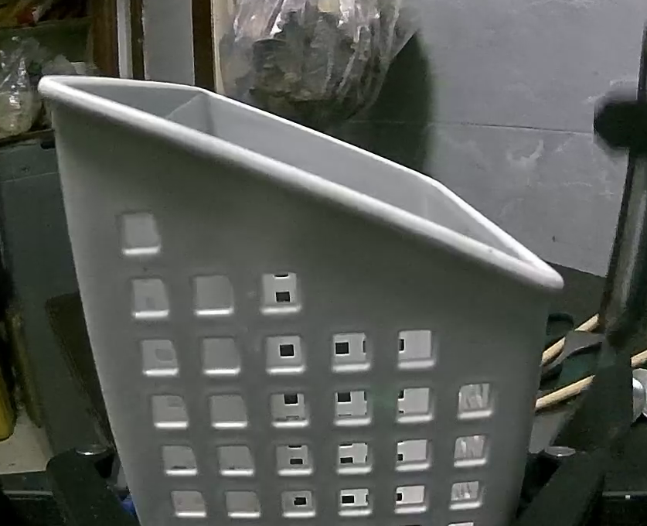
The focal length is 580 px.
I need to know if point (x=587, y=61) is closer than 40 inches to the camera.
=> Yes.
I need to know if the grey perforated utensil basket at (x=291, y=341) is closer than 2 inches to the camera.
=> No.
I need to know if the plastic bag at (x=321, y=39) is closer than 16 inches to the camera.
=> No.
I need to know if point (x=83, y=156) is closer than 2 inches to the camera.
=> No.
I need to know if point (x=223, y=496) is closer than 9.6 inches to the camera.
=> Yes.
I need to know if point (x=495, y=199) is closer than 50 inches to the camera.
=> Yes.
